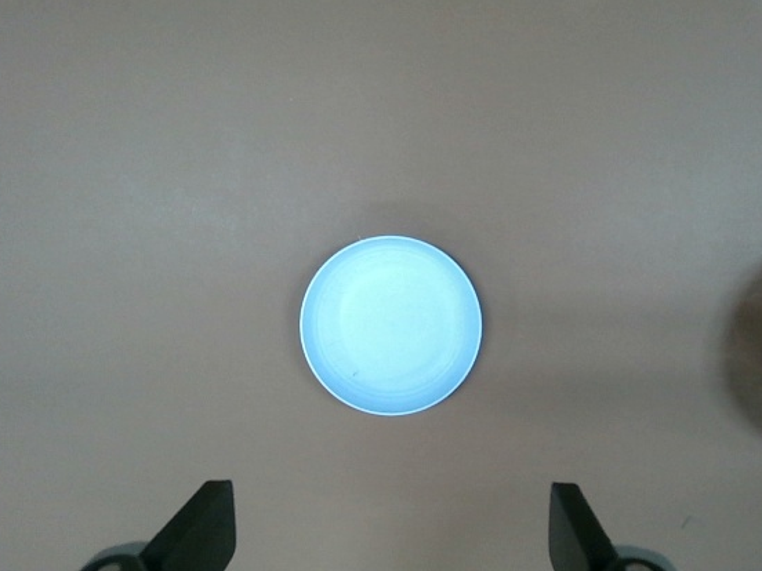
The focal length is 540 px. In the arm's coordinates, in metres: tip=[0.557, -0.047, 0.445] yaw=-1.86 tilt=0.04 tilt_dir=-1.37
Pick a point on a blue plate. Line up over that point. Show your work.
Blue plate: at (389, 327)
Going straight down, the gripper lands at: (404, 339)
Error right in the image ≈ -0.016 m
Error up in the image ≈ 0.014 m
Image right, in the arm's axes = (cos(yaw), sin(yaw)) = (cos(-1.86), sin(-1.86)) = (-0.285, -0.958)
Image up, in the arm's axes = (-sin(yaw), cos(yaw)) = (0.958, -0.285)
Move = error right * image right + error up * image up = -0.016 * (-0.285, -0.958) + 0.014 * (0.958, -0.285) = (0.018, 0.011) m
Goal = tip + move = (0.557, -0.047) + (0.018, 0.011) = (0.575, -0.036) m
Length of the move = sqrt(0.018^2 + 0.011^2) = 0.021 m
Already lined up (within 0.02 m)? 0.021 >= 0.02, so no
